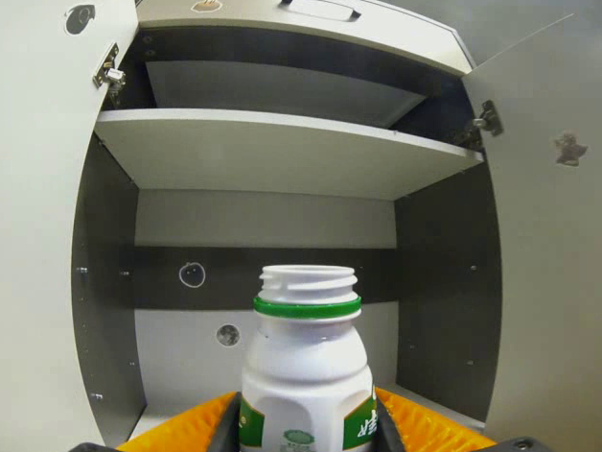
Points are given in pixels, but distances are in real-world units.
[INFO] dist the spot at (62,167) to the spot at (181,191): 33.2 cm
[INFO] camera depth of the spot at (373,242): 59.2 cm
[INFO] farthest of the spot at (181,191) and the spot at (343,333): the spot at (181,191)
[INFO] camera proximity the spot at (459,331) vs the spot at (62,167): the spot at (62,167)
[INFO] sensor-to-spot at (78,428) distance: 14.3 cm
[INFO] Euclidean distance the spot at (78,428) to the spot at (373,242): 57.3 cm
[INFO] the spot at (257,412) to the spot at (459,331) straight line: 42.5 cm
